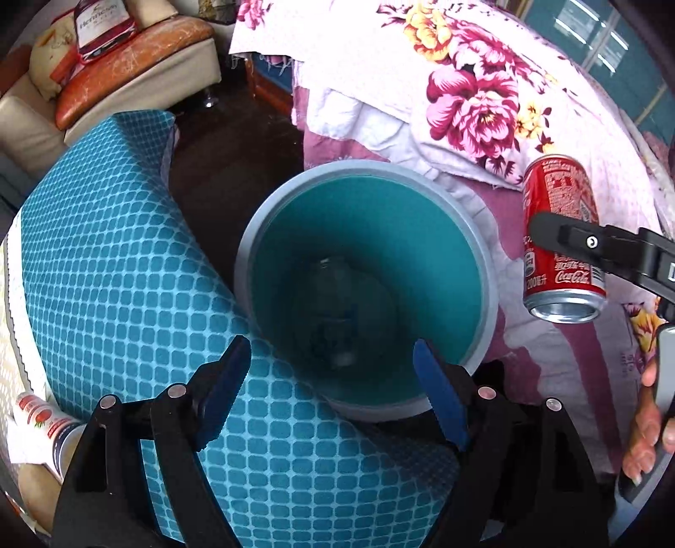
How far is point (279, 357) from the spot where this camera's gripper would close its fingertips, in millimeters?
30

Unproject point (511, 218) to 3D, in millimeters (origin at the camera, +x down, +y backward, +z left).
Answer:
(-67, -253, -218)

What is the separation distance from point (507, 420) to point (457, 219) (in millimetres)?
220

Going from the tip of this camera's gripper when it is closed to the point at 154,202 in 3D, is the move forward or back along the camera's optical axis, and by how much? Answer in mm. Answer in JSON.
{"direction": "forward", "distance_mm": 25}

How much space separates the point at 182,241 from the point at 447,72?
29.5 centimetres

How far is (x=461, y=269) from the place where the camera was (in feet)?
0.829

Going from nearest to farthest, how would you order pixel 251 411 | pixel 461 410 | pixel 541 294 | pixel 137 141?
pixel 461 410, pixel 541 294, pixel 251 411, pixel 137 141

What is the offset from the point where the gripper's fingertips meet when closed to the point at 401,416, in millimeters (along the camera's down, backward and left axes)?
(74, -41, -54)

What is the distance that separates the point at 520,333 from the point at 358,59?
1.560ft

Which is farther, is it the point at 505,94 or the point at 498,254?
the point at 498,254

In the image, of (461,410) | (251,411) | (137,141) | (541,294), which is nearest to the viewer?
(461,410)

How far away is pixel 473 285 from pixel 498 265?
86 millimetres

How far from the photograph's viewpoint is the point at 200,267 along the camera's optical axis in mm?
144

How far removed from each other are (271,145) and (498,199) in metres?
0.812

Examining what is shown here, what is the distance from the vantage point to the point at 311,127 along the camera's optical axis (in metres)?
0.385

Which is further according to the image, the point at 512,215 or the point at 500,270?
the point at 500,270

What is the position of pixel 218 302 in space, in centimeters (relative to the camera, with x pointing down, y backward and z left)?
(1.6, -13.7, 6.3)

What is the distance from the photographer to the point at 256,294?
214 millimetres

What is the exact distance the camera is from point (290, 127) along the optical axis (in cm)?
85.4

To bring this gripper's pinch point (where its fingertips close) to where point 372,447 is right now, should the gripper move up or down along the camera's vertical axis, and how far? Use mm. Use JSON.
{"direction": "down", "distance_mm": 63}

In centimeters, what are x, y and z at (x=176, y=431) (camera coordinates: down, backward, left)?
(4.3, -5.2, 4.2)

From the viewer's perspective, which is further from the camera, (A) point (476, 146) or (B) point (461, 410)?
(A) point (476, 146)

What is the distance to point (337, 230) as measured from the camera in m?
0.333

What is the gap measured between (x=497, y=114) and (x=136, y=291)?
0.353 meters

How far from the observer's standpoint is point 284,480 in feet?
0.355

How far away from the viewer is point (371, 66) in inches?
10.03

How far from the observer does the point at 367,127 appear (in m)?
0.369
